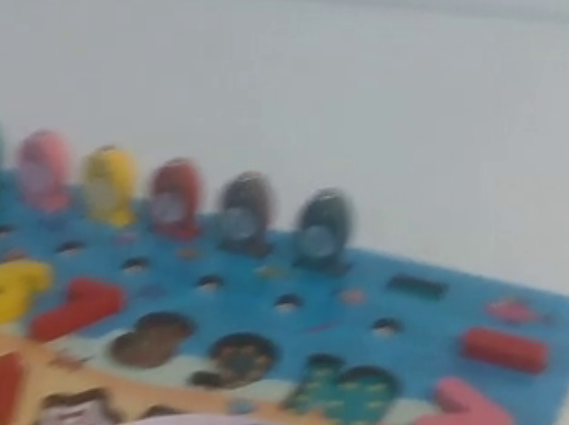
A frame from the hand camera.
- How do point column 0, row 316 and point column 28, row 217 compare, which is closer to the camera?
- point column 0, row 316
- How far is point column 28, row 217 to point column 128, row 247, in centimetres?
- about 6.1 cm
- Give an estimate of the distance between point column 326, row 315 and point column 382, row 169. I need it in centimetres.
- about 14.2 cm
- How far back from the lens is point column 382, row 169, in centimetres?
- about 57.7 cm
- Point column 326, row 315 — depth, in centimetres?
- about 45.6 cm
- How much distance separates the camera from point column 86, row 340, in centimetres?
- about 44.4 cm
